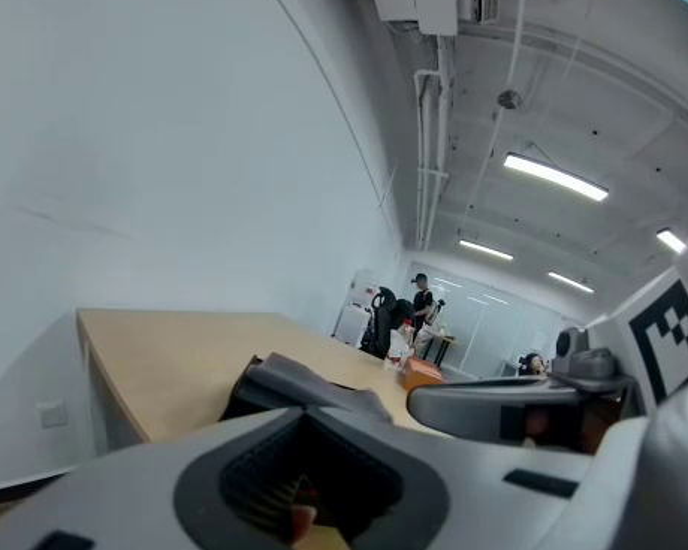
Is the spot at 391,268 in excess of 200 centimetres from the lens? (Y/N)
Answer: Y.
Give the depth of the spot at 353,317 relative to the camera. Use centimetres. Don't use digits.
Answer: Two hundred twenty-nine centimetres.
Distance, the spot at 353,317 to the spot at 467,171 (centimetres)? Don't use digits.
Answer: Three hundred thirteen centimetres.
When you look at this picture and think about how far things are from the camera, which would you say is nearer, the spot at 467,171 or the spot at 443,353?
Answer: The spot at 467,171.
